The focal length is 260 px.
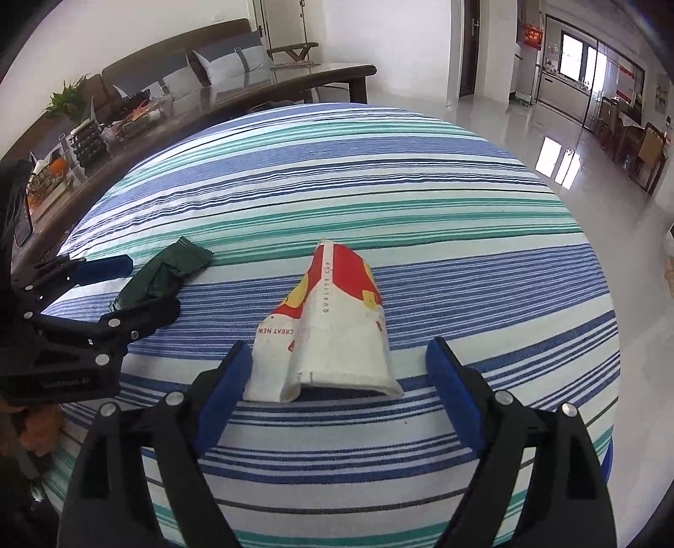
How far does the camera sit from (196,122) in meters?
0.397

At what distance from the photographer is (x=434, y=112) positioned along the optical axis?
167.6 centimetres

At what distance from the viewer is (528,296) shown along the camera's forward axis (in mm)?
128

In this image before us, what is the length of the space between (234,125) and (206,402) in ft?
1.483

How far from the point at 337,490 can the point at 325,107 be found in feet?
1.609

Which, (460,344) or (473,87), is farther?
(473,87)

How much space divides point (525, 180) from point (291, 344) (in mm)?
282

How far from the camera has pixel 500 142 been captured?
53.59 inches

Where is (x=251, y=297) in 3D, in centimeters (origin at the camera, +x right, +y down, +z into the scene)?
(-4.8, 1.0, 14.3)

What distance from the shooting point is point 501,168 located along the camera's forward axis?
226 mm

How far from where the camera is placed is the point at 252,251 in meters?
0.166

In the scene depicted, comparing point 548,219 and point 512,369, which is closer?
point 512,369

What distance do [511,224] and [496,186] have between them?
5.8 cm

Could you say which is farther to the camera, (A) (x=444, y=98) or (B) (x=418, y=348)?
(A) (x=444, y=98)

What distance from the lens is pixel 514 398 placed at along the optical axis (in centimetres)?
6.6

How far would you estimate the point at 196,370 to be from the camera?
0.381 feet

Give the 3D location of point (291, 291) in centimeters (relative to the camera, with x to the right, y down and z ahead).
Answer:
(-2.4, 0.6, 14.0)
